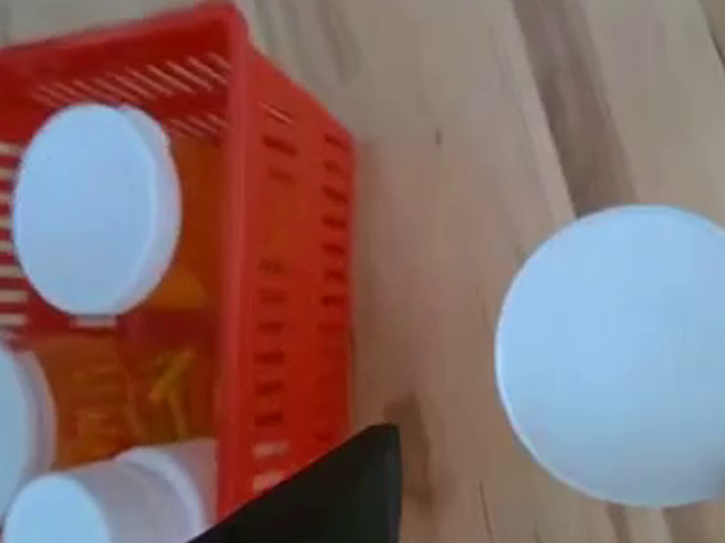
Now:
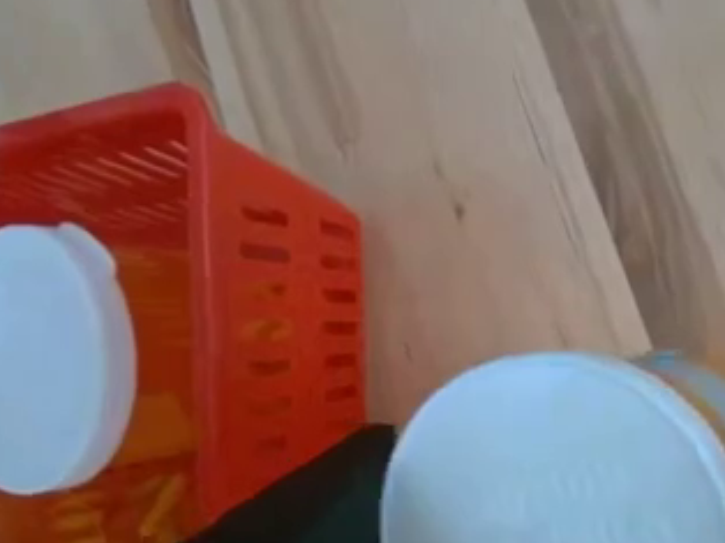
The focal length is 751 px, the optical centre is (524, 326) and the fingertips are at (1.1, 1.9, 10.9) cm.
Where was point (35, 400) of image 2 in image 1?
[96, 240]
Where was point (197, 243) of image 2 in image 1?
[232, 126]
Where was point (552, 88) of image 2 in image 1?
[518, 39]
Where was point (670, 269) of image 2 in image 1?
[602, 188]
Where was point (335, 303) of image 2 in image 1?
[332, 201]
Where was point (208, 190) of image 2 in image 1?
[243, 86]
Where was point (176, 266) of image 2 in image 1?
[209, 151]
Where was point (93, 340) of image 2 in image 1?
[148, 192]
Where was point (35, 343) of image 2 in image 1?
[100, 194]
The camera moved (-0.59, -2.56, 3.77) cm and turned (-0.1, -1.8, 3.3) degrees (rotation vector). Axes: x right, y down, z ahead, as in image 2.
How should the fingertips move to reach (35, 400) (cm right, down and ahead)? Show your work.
Match in image 1: (96, 240)
Lens distortion: small
Without the rotation = (96, 240) rotated by (0.1, 1.8, -3.3) degrees = (122, 264)
Shift in y = 264 - 400 = -136 px
Pixels from centre = 264 - 326 = -62 px
Depth = (focal length · move down - pixels from centre · move ahead) / shift = (751 · (-2.56) - (-62) · 3.77) / (-136) = (-1922.56 - (-233.74)) / (-136) = -1688.82 / (-136) = 12.4 cm
Right of the camera = (x - centre x) · depth / focal length = (35 - 524) · 12.4 / 751 = -8.1 cm
Down from the camera = (y - centre y) · depth / focal length = (400 - 326) · 12.4 / 751 = 1.2 cm
Offset = (right, down, depth) - fingertips = (-8.1, 1.2, 12.4) - (1.1, 1.9, 10.9) = (-9.2, -0.7, 1.5) cm
Between the fingers? no
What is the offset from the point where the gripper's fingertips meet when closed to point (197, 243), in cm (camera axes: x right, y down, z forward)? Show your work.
Match in image 1: (232, 126)
Lens distortion: small
Without the rotation = (232, 126) rotated by (0.1, 1.8, -3.3) degrees = (248, 143)
Shift in y = 143 - 243 = -100 px
Pixels from centre = 143 - 326 = -183 px
Depth = (focal length · move down - pixels from centre · move ahead) / shift = (751 · (-2.56) - (-183) · 3.77) / (-100) = (-1922.56 - (-689.91)) / (-100) = -1232.65 / (-100) = 12.3 cm
Right of the camera = (x - centre x) · depth / focal length = (197 - 524) · 12.3 / 751 = -5.4 cm
Down from the camera = (y - centre y) · depth / focal length = (243 - 326) · 12.3 / 751 = -1.4 cm
Offset = (right, down, depth) - fingertips = (-5.4, -1.4, 12.3) - (1.1, 1.9, 10.9) = (-6.5, -3.3, 1.4) cm
Between the fingers? no
